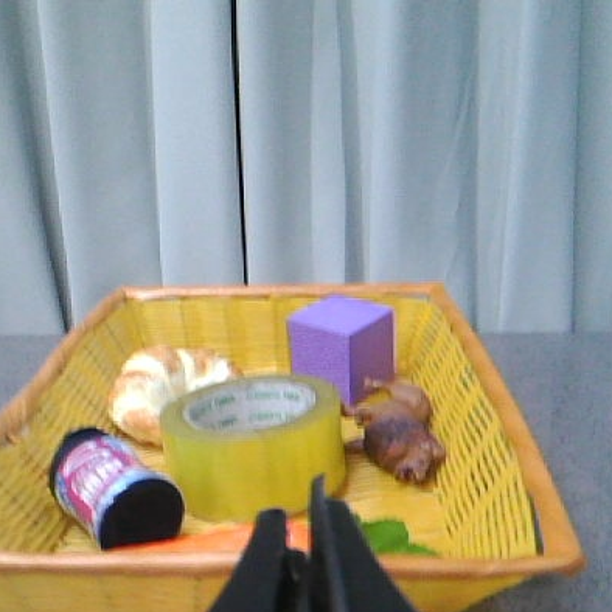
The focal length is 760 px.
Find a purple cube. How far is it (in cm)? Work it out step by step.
Pixel: (342, 337)
Opposite edges: (291, 350), (393, 350)
Size in pixels = 393 - 291 = 102 px
True size ≈ 7.9 cm
Depth = focal length · true size / size in pixels = 760 · 7.9 / 102 = 58.9 cm
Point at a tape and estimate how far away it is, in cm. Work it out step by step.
Pixel: (249, 441)
Opposite edges: (165, 456), (341, 439)
Size in pixels = √((341 - 165)² + (456 - 439)²) = 177 px
True size ≈ 10.2 cm
Depth = focal length · true size / size in pixels = 760 · 10.2 / 177 = 43.8 cm
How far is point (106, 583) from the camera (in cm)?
30.5
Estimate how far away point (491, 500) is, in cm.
37.8
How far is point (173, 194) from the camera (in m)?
0.764
